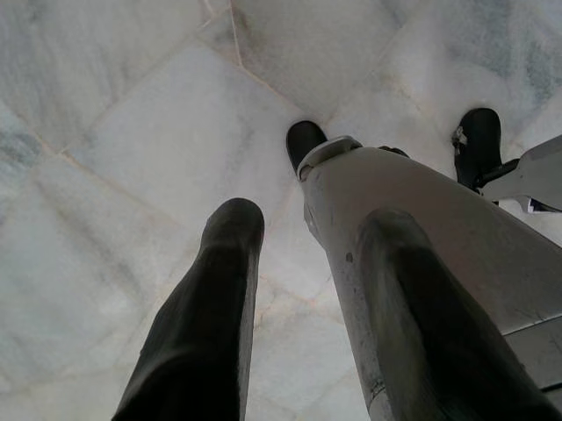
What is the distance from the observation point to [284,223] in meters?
0.640

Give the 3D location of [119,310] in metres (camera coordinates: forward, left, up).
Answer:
(0.685, 0.317, -0.192)

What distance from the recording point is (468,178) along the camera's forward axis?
568 millimetres

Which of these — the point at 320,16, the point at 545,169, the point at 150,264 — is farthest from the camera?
the point at 150,264

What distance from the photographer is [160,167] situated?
61.4cm

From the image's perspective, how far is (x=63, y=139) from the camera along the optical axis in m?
0.601

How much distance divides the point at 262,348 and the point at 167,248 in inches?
10.63

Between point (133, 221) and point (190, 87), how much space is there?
0.844 feet

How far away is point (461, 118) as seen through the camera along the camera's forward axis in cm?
59.6

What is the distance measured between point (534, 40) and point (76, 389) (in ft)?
3.483

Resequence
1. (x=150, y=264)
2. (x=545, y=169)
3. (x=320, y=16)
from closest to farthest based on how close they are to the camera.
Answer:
(x=545, y=169) → (x=320, y=16) → (x=150, y=264)

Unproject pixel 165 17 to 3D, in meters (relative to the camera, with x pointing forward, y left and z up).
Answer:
(0.552, 0.185, 0.301)

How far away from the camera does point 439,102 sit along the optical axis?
1.932ft

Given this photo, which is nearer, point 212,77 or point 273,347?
point 212,77

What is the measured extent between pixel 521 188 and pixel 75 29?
2.265 ft

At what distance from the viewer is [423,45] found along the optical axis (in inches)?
22.28

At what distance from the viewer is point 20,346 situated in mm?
705

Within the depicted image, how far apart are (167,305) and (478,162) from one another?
600 millimetres

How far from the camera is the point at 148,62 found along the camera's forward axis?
0.569 meters

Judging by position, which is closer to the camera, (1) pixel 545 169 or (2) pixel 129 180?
(1) pixel 545 169

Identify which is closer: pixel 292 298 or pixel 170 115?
pixel 170 115

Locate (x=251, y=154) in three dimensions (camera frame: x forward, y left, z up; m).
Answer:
(0.608, 0.056, 0.095)

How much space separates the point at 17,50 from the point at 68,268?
0.377m
